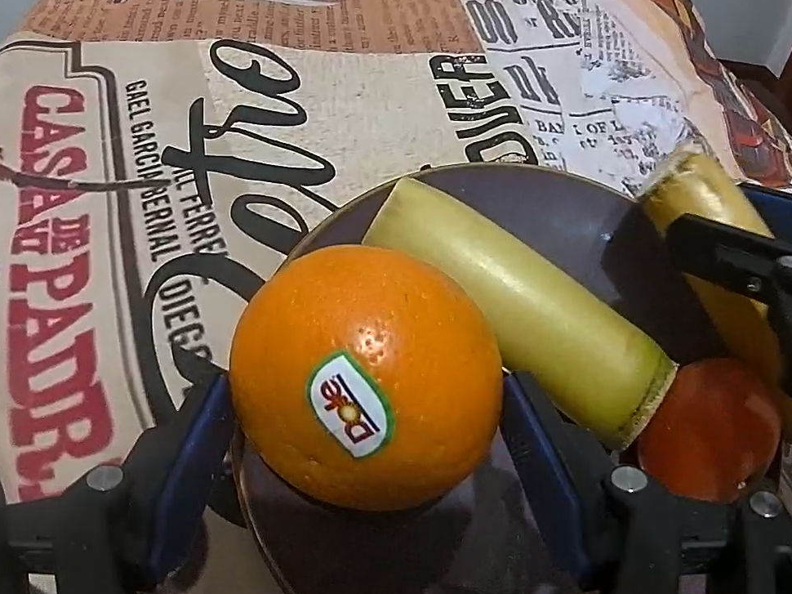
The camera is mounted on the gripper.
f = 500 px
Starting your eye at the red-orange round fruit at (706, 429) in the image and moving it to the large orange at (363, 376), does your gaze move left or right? Left.
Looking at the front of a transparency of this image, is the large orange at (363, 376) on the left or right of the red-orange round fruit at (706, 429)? Left.
